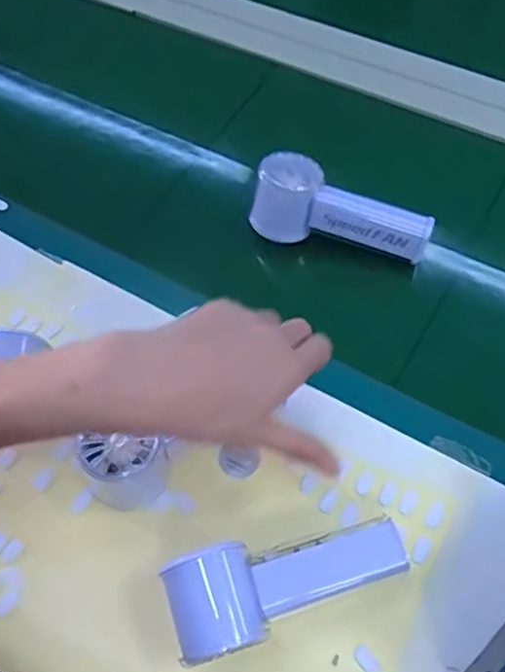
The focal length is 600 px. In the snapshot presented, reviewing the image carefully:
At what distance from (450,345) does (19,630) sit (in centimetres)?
37.9

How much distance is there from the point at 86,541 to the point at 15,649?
77mm

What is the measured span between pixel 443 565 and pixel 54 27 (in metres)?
0.81

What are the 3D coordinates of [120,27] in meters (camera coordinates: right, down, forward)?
(-0.191, -0.444, 0.870)

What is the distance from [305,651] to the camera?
377 mm

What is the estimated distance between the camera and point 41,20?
2.630 ft

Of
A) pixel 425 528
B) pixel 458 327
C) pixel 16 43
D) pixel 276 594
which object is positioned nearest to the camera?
pixel 276 594

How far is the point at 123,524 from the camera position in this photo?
1.366ft

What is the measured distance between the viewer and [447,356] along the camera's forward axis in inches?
19.36

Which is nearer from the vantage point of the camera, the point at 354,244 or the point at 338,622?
the point at 338,622

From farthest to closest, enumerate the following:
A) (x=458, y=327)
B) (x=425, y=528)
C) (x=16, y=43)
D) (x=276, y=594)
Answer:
(x=16, y=43) > (x=458, y=327) > (x=425, y=528) > (x=276, y=594)

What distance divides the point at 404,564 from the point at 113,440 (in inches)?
7.94

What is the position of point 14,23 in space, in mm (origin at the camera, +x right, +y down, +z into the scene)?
(-305, -400, 774)

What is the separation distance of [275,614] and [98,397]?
0.18 metres

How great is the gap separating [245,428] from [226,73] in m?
0.80

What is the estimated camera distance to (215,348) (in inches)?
12.52

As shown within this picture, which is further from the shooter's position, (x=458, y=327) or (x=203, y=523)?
(x=458, y=327)

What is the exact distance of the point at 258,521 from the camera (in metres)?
0.42

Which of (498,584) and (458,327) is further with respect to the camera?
(458,327)

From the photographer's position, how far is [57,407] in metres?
0.29

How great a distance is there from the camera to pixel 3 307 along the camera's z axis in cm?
51.1

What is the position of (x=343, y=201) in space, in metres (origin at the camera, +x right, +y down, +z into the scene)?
(0.078, -0.114, 0.511)

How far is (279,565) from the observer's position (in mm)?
368
